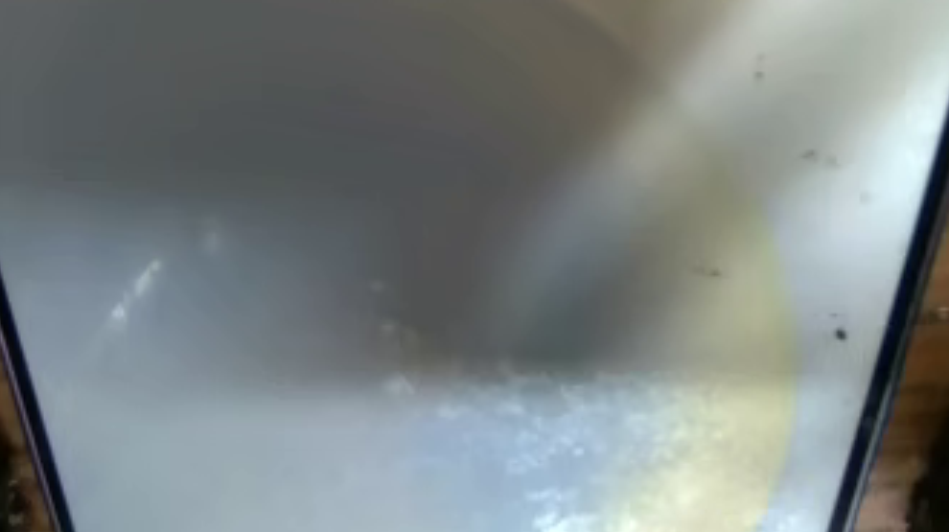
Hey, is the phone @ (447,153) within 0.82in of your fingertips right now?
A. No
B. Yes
A
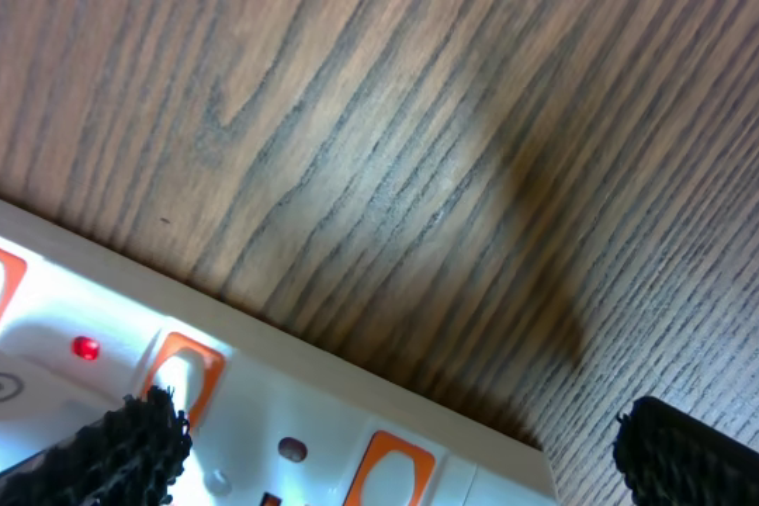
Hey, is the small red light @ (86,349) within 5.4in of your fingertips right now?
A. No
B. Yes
B
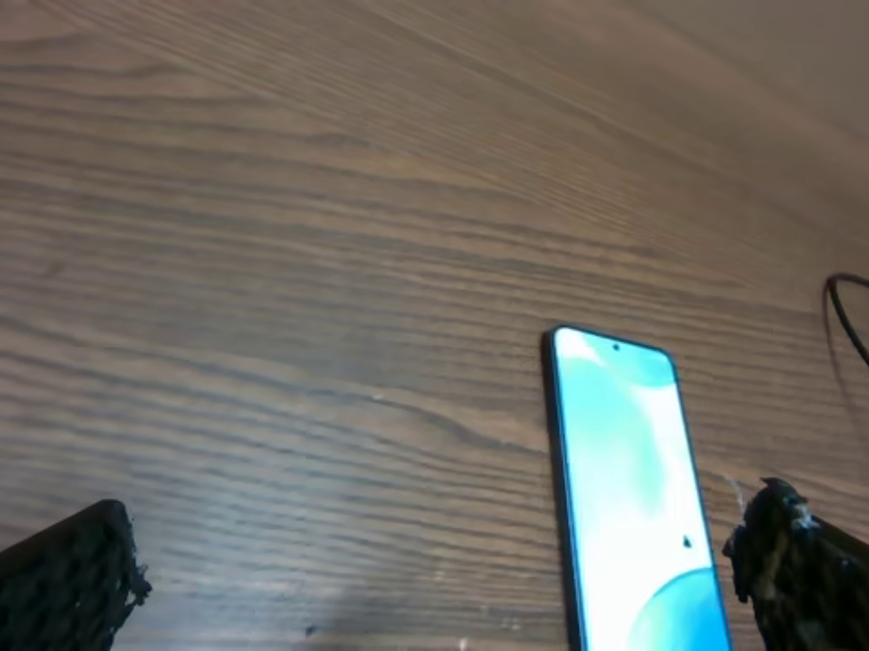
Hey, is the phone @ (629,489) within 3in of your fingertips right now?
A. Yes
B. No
B
